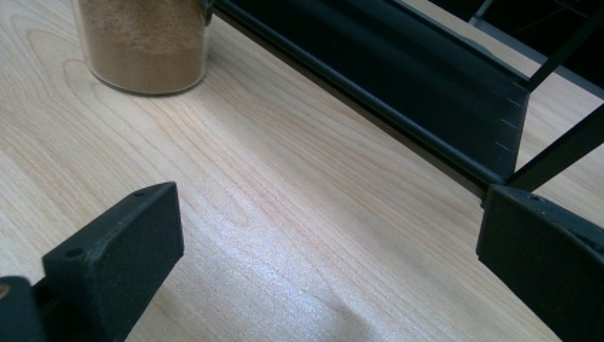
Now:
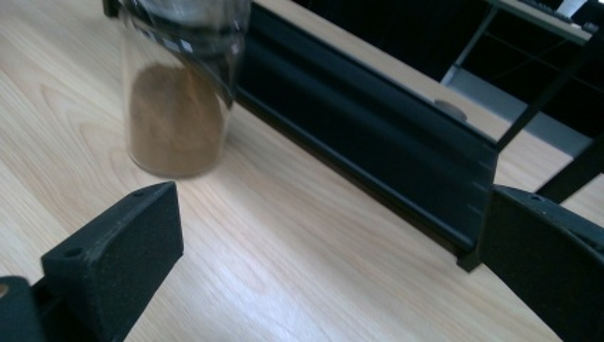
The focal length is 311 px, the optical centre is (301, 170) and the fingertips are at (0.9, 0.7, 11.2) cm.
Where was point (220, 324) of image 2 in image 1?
[190, 264]
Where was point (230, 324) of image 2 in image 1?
[202, 260]
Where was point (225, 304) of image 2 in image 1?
[199, 238]
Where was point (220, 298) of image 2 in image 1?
[192, 231]
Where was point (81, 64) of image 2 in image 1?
out of view
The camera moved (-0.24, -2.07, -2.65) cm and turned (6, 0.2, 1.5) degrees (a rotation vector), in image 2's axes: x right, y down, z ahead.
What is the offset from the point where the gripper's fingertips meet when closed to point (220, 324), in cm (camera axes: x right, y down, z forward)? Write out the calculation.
Match in image 1: (190, 264)
Lens distortion: small
With the camera's turn undone = (190, 264) rotated by (-6, -0.2, -1.5) degrees = (187, 304)
Parallax in x = 187 - 220 = -33 px
Pixels from centre = 187 - 301 = -114 px
Depth = (focal length * move right - pixels from centre * move ahead) / parallax = (311 * (-0.24) - (-114) * (-2.65)) / (-33) = (-74.64 - 302.1) / (-33) = -376.74 / (-33) = 11.4 cm
Right of the camera = (x - centre x) * depth / focal length = (220 - 301) * 11.4 / 311 = -3.0 cm
Down from the camera = (y - centre y) * depth / focal length = (324 - 170) * 11.4 / 311 = 5.6 cm
Offset = (right, down, depth) - fingertips = (-3.0, 5.6, 11.4) - (0.9, 0.7, 11.2) = (-3.9, 4.9, 0.2) cm
If I closed now, would that point be between the fingertips? no
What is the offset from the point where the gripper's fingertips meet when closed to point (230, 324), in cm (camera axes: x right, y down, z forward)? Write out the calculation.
Match in image 1: (202, 260)
Lens distortion: small
With the camera's turn undone = (202, 260) rotated by (-6, -0.2, -1.5) degrees = (200, 299)
Parallax in x = 200 - 230 = -30 px
Pixels from centre = 200 - 301 = -101 px
Depth = (focal length * move right - pixels from centre * move ahead) / parallax = (311 * (-0.24) - (-101) * (-2.65)) / (-30) = (-74.64 - 267.65) / (-30) = -342.29 / (-30) = 11.4 cm
Right of the camera = (x - centre x) * depth / focal length = (230 - 301) * 11.4 / 311 = -2.6 cm
Down from the camera = (y - centre y) * depth / focal length = (324 - 170) * 11.4 / 311 = 5.6 cm
Offset = (right, down, depth) - fingertips = (-2.6, 5.6, 11.4) - (0.9, 0.7, 11.2) = (-3.5, 4.9, 0.2) cm
If I closed now, would that point be between the fingertips? no
